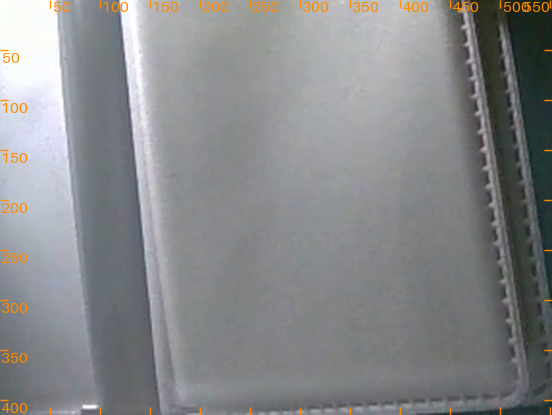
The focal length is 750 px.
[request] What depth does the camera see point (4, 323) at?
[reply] Roughly 0.143m
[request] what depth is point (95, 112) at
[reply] Roughly 0.127m
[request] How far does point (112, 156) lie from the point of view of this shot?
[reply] Roughly 0.125m
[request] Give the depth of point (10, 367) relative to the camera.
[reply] Roughly 0.142m
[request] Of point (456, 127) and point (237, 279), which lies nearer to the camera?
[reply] Point (456, 127)
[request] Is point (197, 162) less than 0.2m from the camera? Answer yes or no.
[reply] Yes
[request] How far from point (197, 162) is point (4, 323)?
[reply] Roughly 0.055m
